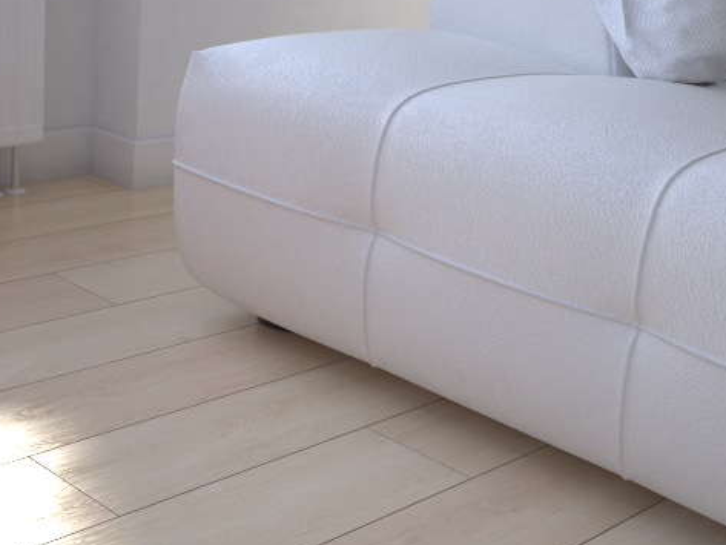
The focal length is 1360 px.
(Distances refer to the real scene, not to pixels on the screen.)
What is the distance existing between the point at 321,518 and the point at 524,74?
719 mm

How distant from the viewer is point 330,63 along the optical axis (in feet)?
6.09

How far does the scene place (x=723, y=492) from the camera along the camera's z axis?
4.76 ft

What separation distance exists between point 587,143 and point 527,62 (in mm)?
461

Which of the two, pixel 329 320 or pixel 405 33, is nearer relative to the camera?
pixel 329 320

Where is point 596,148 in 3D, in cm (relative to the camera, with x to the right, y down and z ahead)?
(27, -14, 154)

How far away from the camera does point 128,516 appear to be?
1.51m

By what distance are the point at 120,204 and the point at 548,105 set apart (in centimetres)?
120

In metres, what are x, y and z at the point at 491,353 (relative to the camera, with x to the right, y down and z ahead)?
(0.16, 0.10, 1.65)

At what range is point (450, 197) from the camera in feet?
5.42

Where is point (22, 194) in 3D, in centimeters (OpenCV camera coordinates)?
(-65, -15, 265)

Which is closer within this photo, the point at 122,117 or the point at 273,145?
the point at 273,145

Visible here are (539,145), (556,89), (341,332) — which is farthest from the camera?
(341,332)

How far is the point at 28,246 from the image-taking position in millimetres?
2354

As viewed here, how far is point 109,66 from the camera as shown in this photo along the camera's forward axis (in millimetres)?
2751

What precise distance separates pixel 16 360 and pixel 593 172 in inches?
33.4

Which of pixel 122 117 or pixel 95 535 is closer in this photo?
pixel 95 535

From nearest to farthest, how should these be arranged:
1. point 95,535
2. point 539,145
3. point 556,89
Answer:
point 95,535
point 539,145
point 556,89

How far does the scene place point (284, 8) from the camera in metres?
2.91

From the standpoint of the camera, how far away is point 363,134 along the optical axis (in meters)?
1.75

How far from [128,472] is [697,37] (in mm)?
984

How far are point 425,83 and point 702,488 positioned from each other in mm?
646

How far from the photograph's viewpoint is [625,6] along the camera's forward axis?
6.43ft
